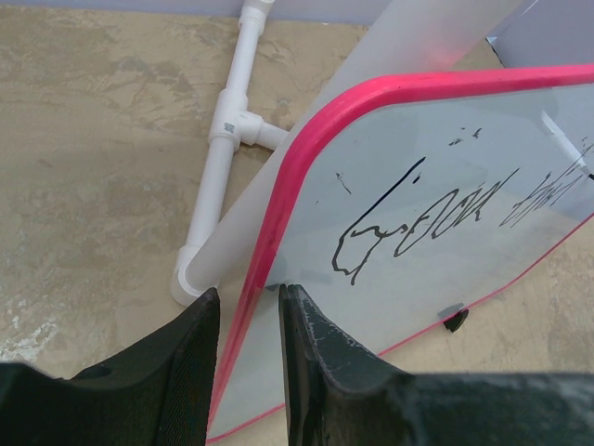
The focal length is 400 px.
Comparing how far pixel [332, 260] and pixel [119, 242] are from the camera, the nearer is pixel [332, 260].
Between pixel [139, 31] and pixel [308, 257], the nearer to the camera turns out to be pixel [308, 257].
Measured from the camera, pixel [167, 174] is 38.8 centimetres away.
